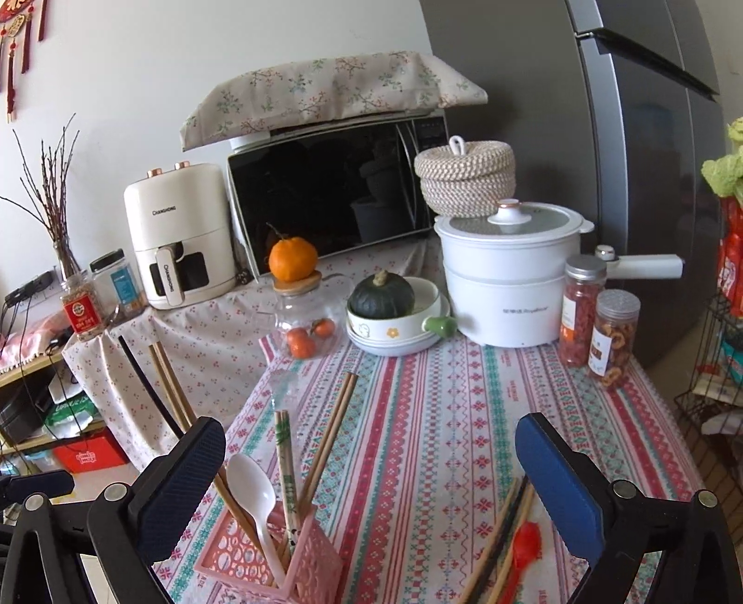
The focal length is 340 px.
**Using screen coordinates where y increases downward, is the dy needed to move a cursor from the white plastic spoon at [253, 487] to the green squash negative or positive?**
negative

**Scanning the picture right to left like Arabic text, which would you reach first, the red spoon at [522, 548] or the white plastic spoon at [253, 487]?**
the red spoon

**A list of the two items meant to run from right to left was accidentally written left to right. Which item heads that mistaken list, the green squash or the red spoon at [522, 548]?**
the green squash

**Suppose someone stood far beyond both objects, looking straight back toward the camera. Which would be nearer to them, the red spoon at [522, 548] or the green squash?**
the green squash

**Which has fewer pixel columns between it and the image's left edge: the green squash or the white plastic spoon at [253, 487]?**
the white plastic spoon

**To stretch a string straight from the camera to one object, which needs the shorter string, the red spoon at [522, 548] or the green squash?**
the red spoon

